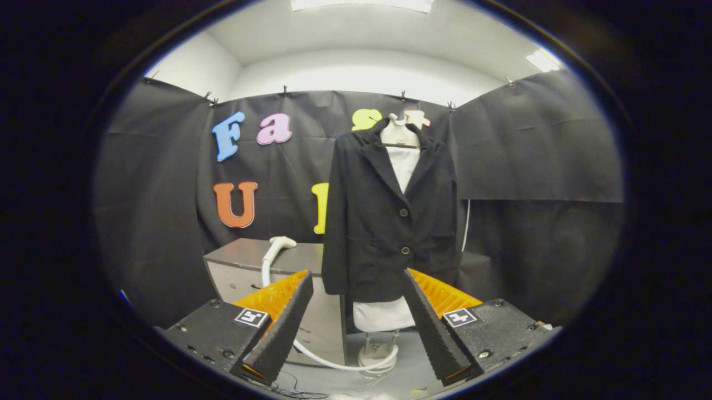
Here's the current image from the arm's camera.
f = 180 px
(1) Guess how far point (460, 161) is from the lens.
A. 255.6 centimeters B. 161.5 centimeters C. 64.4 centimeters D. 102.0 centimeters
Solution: D
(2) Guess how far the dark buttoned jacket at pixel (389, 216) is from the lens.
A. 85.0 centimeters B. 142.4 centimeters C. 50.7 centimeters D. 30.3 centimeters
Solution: C
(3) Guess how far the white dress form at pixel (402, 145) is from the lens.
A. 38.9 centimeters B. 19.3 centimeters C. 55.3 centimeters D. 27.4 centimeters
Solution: C
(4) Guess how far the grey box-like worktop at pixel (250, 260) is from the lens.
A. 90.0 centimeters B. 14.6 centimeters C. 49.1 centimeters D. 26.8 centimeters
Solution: C
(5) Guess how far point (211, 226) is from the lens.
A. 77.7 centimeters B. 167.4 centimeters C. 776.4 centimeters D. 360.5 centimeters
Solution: A
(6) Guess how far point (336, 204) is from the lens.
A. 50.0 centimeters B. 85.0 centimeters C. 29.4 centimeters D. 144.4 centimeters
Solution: A
